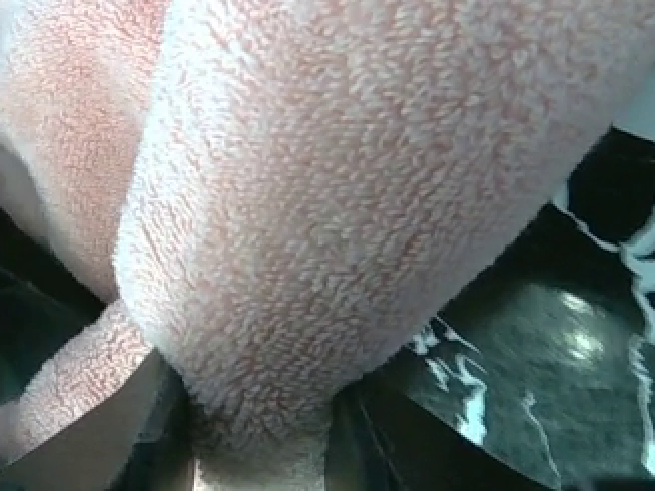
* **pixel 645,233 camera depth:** 0.139 metres.
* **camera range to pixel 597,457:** 0.160 metres.
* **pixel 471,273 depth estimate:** 0.115 metres.
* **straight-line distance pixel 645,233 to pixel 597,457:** 0.049 metres.
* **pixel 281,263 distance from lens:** 0.107 metres.
